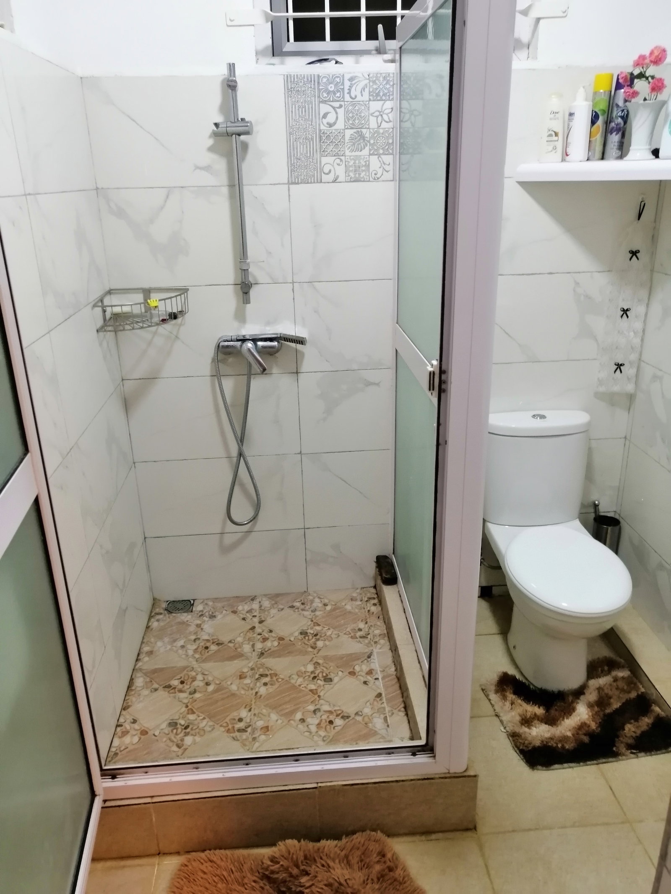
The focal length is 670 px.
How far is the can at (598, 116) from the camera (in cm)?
198.4
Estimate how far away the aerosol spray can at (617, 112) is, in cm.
198.8
